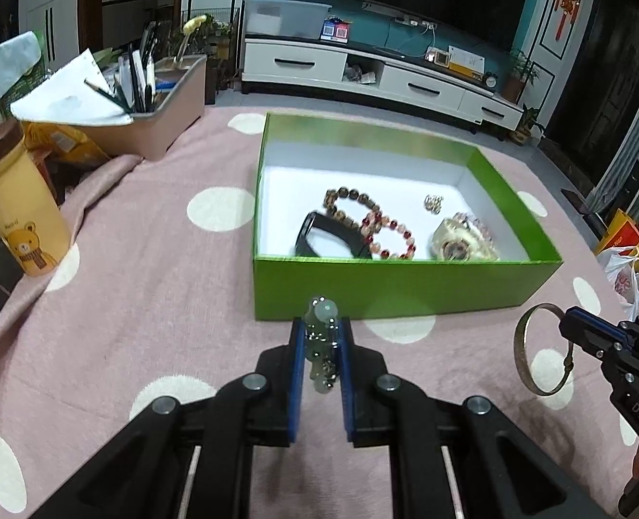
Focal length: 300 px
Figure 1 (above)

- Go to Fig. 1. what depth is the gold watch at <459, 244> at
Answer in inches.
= 10.2
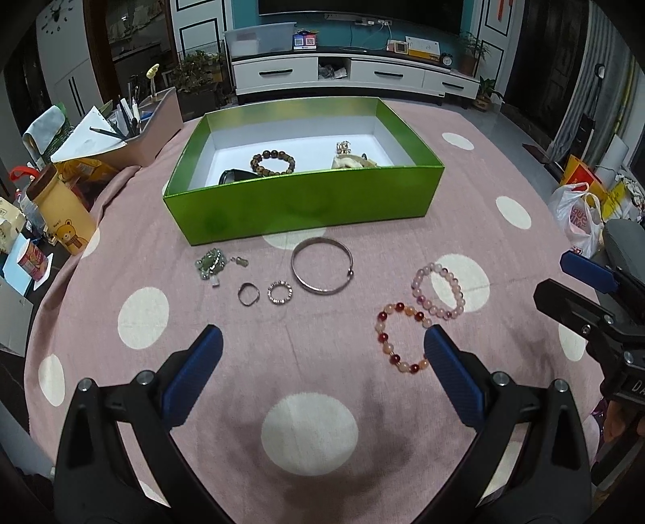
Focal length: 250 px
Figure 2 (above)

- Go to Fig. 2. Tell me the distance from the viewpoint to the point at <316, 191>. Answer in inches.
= 8.8
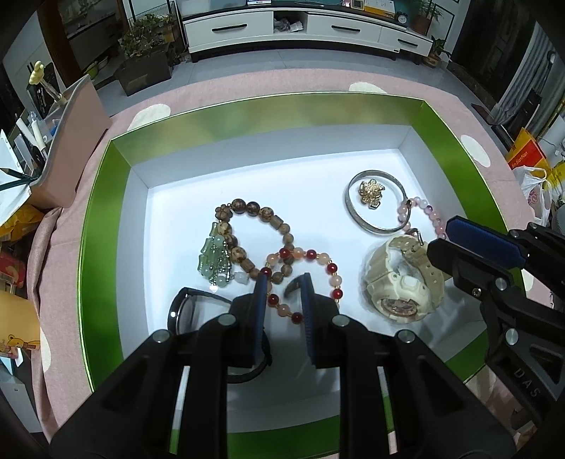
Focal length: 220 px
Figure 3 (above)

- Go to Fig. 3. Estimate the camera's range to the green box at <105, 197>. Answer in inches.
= 4.5
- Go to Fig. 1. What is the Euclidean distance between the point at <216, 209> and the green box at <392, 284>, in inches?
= 7.5
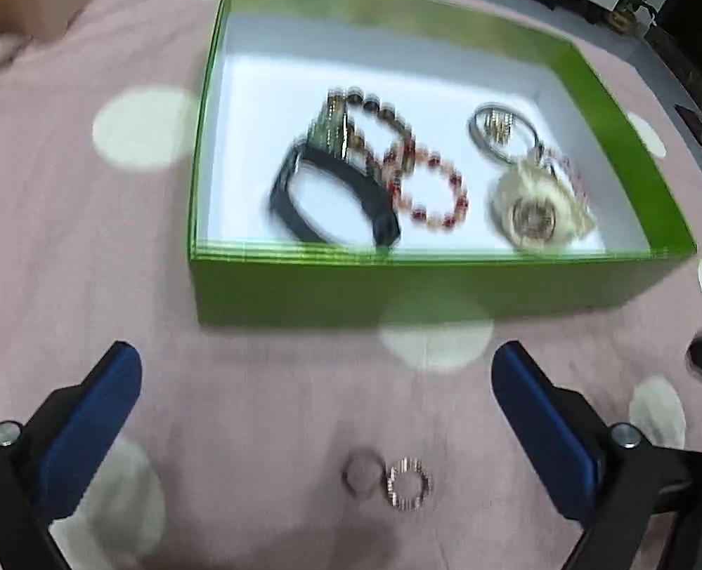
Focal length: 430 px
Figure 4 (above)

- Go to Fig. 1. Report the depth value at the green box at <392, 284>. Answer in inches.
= 7.7
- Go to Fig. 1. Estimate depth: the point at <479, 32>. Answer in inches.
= 56.1
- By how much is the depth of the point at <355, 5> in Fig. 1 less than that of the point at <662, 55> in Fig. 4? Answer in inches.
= 22.7
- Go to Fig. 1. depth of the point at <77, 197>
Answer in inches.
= 9.6
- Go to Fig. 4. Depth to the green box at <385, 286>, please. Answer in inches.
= 6.3
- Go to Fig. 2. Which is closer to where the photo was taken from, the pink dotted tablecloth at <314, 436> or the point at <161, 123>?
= pink dotted tablecloth at <314, 436>
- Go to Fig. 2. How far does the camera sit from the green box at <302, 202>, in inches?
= 9.1
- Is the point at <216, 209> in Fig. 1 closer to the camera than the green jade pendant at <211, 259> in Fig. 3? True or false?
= false
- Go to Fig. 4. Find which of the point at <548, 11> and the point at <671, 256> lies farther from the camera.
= point at <548, 11>
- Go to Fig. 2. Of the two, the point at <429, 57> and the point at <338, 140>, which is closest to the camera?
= point at <338, 140>
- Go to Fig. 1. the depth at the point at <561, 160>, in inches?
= 77.7
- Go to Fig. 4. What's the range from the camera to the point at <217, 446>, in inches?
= 6.6
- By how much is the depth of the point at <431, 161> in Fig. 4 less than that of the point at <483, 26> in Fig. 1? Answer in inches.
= 43.7
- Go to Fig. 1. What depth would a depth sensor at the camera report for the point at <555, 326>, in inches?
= 10.2
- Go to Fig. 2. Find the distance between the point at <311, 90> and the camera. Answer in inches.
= 62.4
